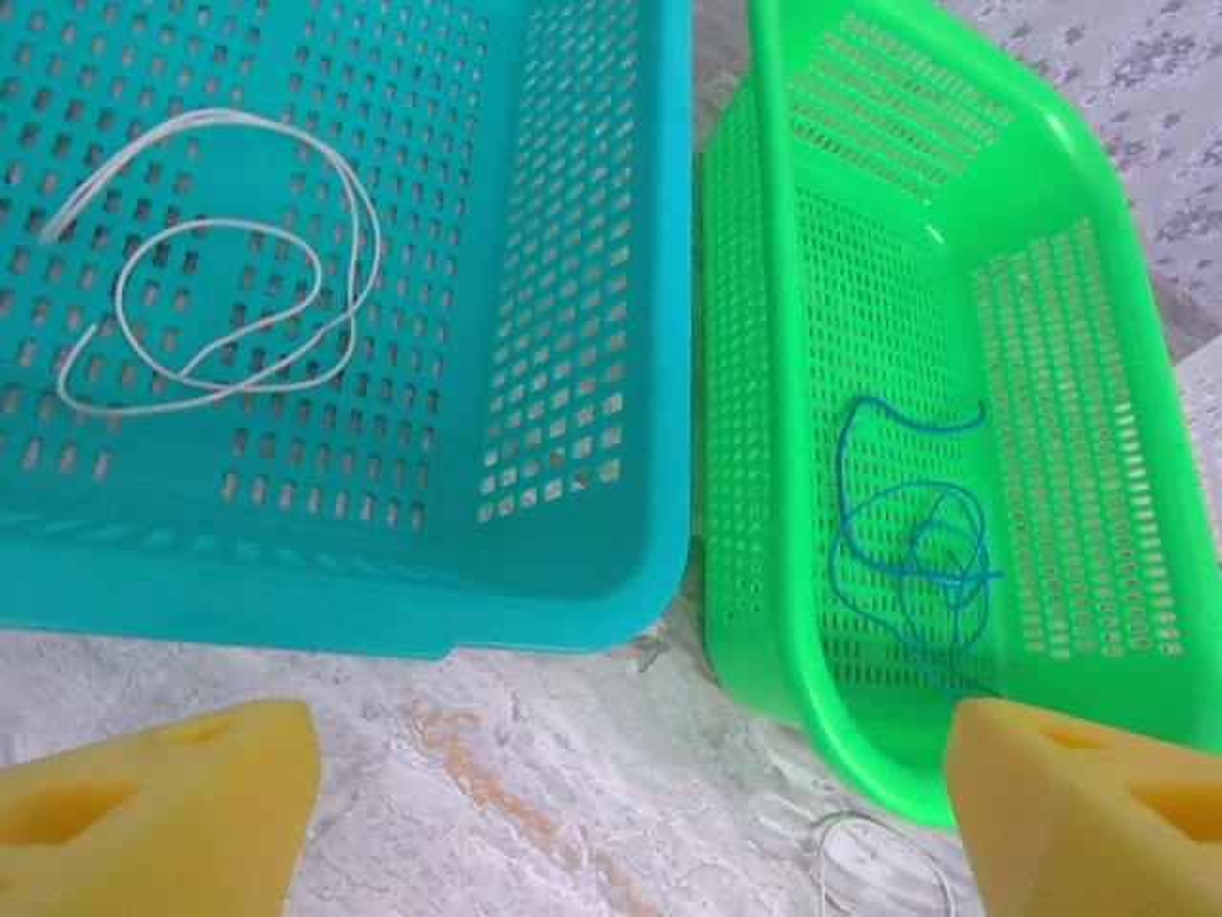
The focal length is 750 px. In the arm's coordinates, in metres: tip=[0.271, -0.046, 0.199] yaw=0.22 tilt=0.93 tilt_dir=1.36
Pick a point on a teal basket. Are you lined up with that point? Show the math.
Teal basket: at (482, 491)
Going straight down, the gripper lands at: (356, 747)
Gap right in the image: about 0.031 m
Gap up in the image: about 0.087 m
Image right, in the arm's axes = (cos(yaw), sin(yaw)) = (cos(0.22), sin(0.22)) = (0.976, 0.218)
Image up, in the arm's axes = (-sin(yaw), cos(yaw)) = (-0.218, 0.976)
Move = gap right * image right + gap up * image up = 0.031 * (0.976, 0.218) + 0.087 * (-0.218, 0.976) = (0.011, 0.092) m
New position = tip + move = (0.271, -0.046) + (0.011, 0.092) = (0.282, 0.046) m
Length of the move = sqrt(0.011^2 + 0.092^2) = 0.093 m
Lined up (within 0.02 m)? 0.093 >= 0.02, so no
